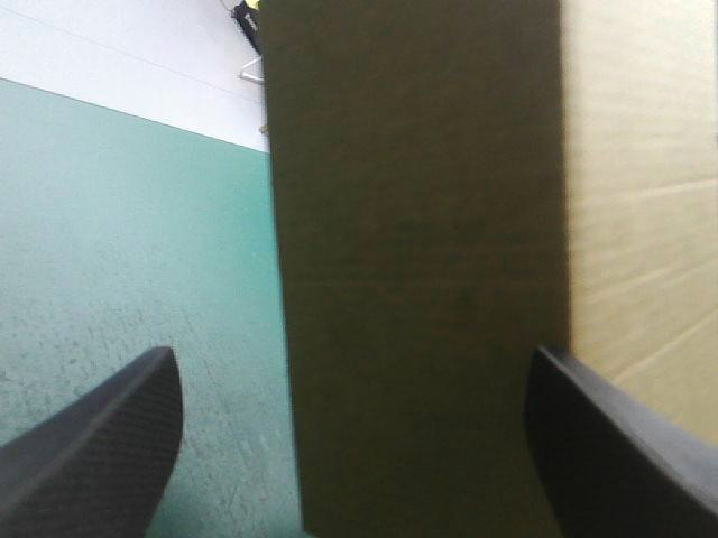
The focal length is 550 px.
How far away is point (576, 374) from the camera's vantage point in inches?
4.00

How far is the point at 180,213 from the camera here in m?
0.61

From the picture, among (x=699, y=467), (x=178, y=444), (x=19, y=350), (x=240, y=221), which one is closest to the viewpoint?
(x=699, y=467)

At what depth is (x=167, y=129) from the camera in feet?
2.36

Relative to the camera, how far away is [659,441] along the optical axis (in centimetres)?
8.1

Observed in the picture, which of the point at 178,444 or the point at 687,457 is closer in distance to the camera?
the point at 687,457

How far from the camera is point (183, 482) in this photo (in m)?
0.39

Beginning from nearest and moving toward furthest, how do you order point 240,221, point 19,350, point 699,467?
point 699,467
point 19,350
point 240,221

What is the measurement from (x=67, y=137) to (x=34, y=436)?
1.818 ft

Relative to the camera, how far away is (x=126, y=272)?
493 mm

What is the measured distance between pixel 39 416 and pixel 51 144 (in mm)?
289

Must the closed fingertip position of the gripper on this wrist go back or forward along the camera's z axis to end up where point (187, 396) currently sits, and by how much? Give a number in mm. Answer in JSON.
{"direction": "forward", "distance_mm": 328}

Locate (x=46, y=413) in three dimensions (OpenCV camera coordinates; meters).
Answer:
(-0.197, 0.110, 0.359)

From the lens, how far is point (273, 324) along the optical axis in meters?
0.60

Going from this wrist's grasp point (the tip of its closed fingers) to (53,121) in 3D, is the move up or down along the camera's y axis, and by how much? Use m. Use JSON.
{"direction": "up", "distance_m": 0.152}

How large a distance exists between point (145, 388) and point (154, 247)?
47.3cm

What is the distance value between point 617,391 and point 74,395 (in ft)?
1.24

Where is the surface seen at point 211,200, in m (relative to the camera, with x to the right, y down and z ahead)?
(-0.176, -0.051, 0.681)

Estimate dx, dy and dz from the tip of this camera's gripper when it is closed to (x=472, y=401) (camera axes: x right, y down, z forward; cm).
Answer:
(2.6, 0.6, 1.1)

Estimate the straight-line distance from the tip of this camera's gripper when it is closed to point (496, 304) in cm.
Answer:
3.6

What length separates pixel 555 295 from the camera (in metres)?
0.12

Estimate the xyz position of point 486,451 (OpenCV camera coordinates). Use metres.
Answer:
(0.031, 0.049, 0.131)

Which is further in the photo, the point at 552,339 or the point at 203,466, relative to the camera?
the point at 203,466

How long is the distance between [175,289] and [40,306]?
13.1cm

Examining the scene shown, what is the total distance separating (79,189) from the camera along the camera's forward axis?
20.50 inches

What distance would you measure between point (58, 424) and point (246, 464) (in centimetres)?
39.1
